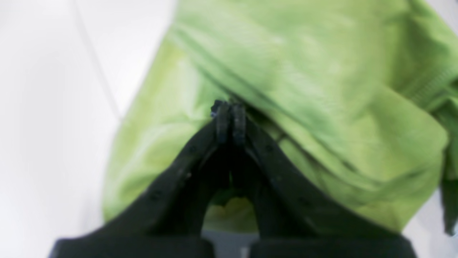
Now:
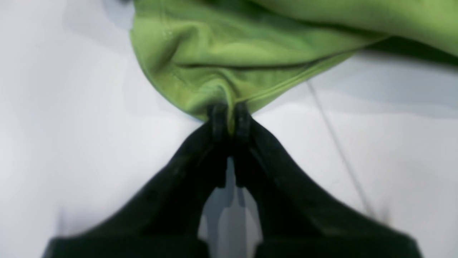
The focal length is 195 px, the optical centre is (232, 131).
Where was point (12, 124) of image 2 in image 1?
out of view
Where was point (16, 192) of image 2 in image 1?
out of view
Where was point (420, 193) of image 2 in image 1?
out of view
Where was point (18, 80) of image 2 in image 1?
out of view
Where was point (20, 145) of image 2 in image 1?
out of view
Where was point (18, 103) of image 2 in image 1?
out of view
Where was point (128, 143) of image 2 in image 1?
out of view
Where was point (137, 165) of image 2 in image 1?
out of view
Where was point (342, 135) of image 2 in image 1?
out of view
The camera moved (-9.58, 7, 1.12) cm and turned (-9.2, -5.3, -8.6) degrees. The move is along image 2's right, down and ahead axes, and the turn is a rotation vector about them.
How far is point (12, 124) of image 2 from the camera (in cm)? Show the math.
In image 1: out of view, so can't triangulate
Estimated depth ≈ 12.4 cm
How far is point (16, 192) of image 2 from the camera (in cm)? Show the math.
In image 1: out of view, so can't triangulate
Estimated depth ≈ 11.7 cm
